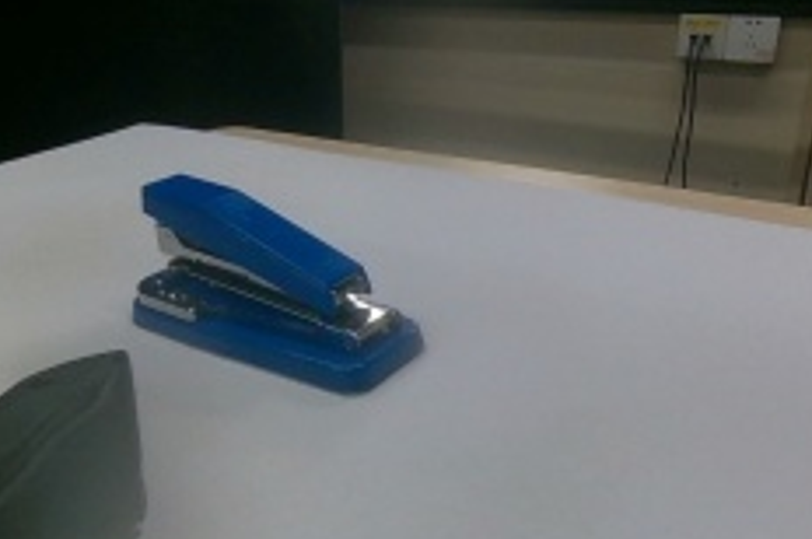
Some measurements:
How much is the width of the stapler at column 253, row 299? 0.056m
